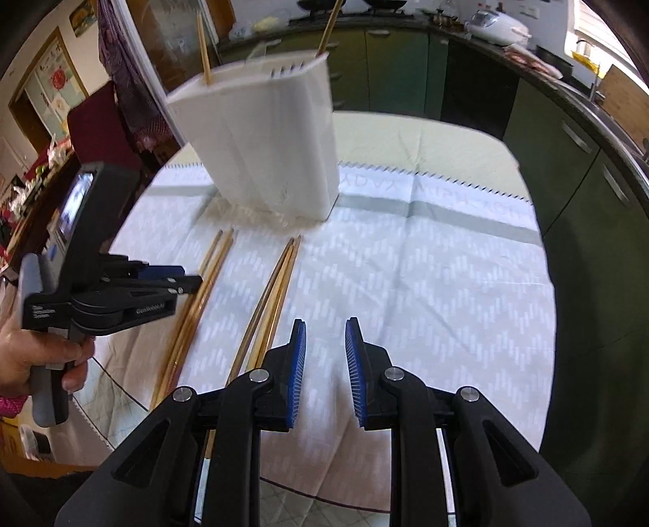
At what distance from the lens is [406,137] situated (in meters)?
0.314

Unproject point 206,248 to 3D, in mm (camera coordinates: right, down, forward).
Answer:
(-132, -22, 263)

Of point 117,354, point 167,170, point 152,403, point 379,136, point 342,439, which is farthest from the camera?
point 167,170

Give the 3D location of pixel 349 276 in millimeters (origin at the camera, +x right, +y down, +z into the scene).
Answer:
(24, 7, 221)

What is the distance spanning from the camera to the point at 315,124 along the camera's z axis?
15.9cm

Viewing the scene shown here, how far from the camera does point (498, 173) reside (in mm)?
261

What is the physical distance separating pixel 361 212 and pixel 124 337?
1.029 ft

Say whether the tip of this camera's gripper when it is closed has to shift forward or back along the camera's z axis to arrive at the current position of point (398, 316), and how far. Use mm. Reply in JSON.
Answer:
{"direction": "forward", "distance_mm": 68}

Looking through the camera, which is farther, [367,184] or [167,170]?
[167,170]

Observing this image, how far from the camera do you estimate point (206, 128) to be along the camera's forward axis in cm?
17.5

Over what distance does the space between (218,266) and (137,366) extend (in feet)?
0.495

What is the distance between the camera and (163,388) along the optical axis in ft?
0.617

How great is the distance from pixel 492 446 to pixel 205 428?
88 millimetres

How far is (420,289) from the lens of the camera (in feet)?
0.672

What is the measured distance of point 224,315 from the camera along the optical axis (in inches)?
8.65

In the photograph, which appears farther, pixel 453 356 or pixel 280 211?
pixel 280 211

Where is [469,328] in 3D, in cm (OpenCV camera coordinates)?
(12.4, 5.2, 18.1)

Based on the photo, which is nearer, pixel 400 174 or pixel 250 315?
pixel 250 315

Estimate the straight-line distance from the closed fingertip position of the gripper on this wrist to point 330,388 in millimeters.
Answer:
75

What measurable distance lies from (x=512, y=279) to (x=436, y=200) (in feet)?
0.391

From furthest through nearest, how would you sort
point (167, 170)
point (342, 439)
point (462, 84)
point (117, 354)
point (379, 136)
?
point (462, 84) → point (167, 170) → point (379, 136) → point (117, 354) → point (342, 439)

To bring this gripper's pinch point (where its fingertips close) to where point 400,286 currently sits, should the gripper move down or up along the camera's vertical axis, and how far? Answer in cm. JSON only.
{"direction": "up", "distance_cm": 2.1}

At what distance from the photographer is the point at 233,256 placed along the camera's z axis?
0.825 feet

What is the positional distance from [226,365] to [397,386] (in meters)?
0.172

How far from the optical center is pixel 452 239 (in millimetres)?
223

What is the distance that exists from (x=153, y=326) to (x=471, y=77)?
1345 millimetres

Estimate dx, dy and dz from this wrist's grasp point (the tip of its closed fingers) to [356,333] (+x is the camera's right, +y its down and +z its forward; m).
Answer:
(0.014, -0.007, -0.020)
